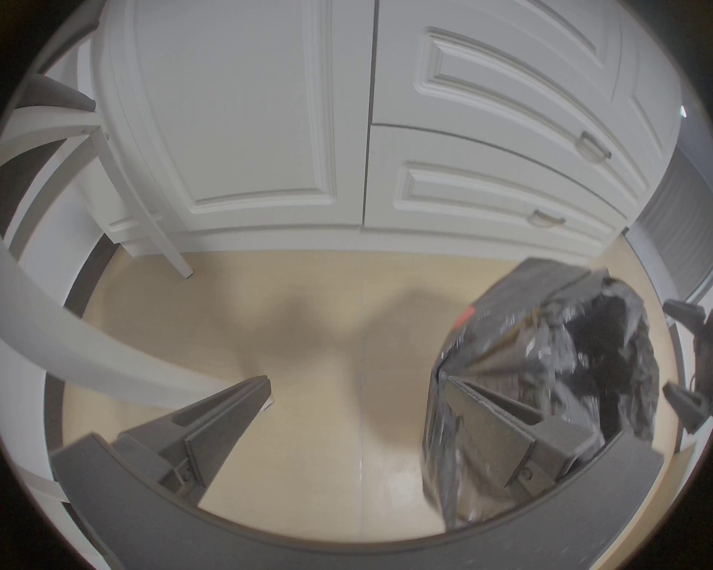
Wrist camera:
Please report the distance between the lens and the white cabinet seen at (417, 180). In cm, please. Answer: 27.3 centimetres
